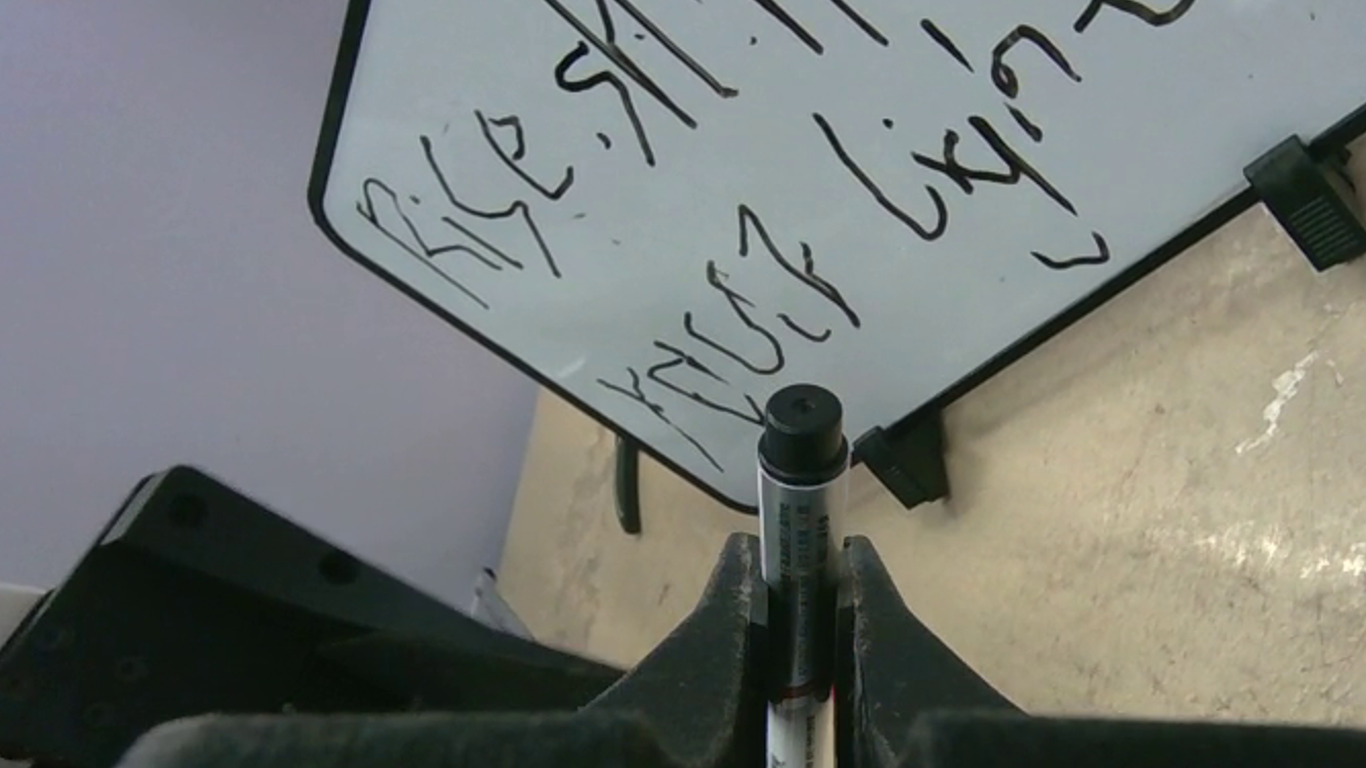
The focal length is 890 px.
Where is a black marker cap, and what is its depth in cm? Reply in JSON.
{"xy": [801, 447], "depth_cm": 10.0}
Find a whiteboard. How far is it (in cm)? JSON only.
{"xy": [736, 175], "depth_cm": 24.8}
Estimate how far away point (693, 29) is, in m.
0.218
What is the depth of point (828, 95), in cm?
22.3
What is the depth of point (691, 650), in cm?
9.7
